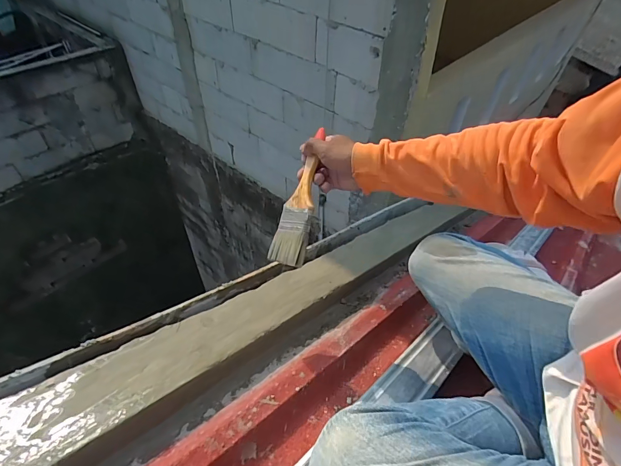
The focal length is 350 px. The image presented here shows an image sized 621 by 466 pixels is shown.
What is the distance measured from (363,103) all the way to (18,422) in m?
1.698

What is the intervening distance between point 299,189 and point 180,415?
1.124ft

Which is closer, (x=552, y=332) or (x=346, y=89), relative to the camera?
(x=552, y=332)

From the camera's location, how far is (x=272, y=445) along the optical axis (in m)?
0.452

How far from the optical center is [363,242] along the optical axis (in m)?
0.824

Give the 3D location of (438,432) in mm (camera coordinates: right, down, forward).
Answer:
(133, 207, 367)

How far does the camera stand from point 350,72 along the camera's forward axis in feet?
5.567

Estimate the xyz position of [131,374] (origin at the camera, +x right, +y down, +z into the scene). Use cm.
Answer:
(-22.1, 17.4, 43.8)

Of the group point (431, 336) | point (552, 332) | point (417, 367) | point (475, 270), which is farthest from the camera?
point (431, 336)

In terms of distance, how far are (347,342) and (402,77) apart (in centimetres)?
128.8

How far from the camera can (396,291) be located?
0.753 m

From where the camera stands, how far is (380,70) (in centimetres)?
154.9

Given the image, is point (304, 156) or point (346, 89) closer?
point (304, 156)

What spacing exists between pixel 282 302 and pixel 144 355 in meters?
0.225

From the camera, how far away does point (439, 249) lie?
578 millimetres

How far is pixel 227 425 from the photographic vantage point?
43.1 cm

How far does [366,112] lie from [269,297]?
4.542 feet

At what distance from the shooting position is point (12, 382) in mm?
401

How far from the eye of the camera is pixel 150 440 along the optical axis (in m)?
0.422

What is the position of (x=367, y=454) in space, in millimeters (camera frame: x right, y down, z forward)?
(53, 206, 330)

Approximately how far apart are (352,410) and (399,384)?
7.72 inches

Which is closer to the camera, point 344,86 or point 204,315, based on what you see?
point 204,315

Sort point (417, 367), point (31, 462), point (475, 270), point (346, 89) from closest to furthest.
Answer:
point (31, 462), point (475, 270), point (417, 367), point (346, 89)
